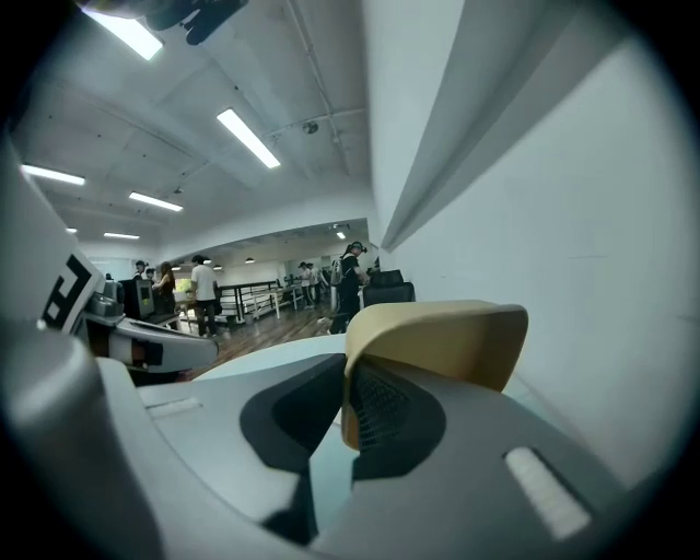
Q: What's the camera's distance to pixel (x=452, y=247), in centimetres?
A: Approx. 72.1 centimeters.
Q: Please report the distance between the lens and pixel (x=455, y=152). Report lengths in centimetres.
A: Approx. 49.8 centimeters.
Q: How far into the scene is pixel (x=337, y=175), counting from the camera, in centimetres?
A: Approx. 321.4 centimeters.
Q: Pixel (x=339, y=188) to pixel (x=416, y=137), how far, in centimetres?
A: Approx. 309.4 centimeters.
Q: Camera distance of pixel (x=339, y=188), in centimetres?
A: Approx. 322.7 centimeters.
